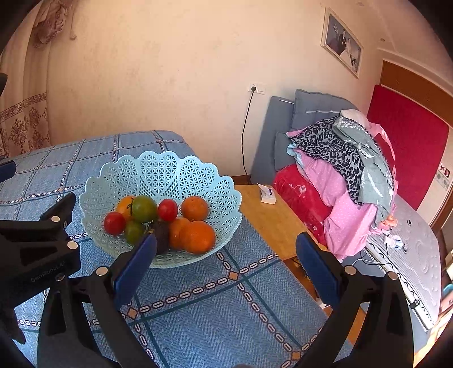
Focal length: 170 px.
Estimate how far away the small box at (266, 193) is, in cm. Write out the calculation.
Real size ≈ 12.7 cm
Opposite edges: (265, 185), (269, 204)
Size in pixels = √((269 − 265)² + (204 − 185)²) = 19 px
Distance = focal length × real size / size in pixels = 170 × 12.7 / 19 = 113.6 cm
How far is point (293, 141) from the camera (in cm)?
126.4
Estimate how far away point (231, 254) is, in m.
0.21
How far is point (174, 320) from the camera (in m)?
0.13
